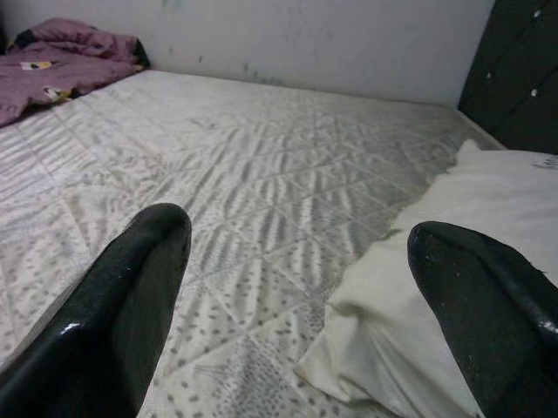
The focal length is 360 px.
Checking: how far is the pillow seen at (391, 312) from my camera right now, in meters? Leave out the unit. 0.313
Checking: how far is pixel (434, 271) from my camera right now, in meters? Leave out the unit. 0.089
Checking: how far is pixel (324, 274) from my camera right now, in meters? Leave out the unit. 0.493
Checking: how far is pixel (152, 169) from my camera right now, in meters? Leave out the unit. 0.705
Checking: how far is pixel (303, 152) from my camera right now, in meters? Leave out the unit. 0.851
Checking: how far is pixel (263, 143) from my camera right now, in meters? Leave out the unit. 0.877
Pixel (393, 203) closer than pixel (159, 124)? Answer yes or no. Yes
What distance is there between pixel (263, 143) and the pillow seen at (391, 312), in meters? Leave out the unit. 0.635
